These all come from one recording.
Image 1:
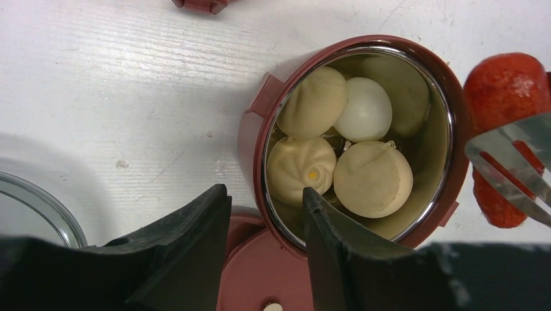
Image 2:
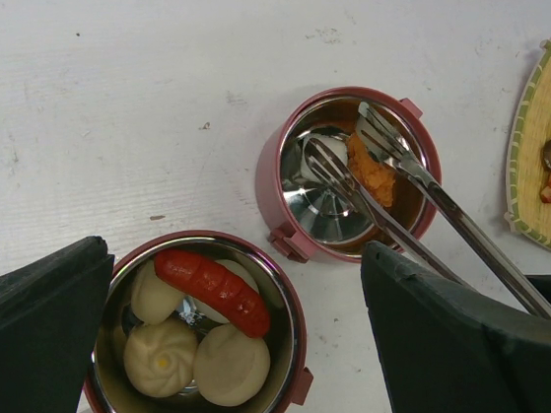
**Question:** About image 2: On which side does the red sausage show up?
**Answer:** left

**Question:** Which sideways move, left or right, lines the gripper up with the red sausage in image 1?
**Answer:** right

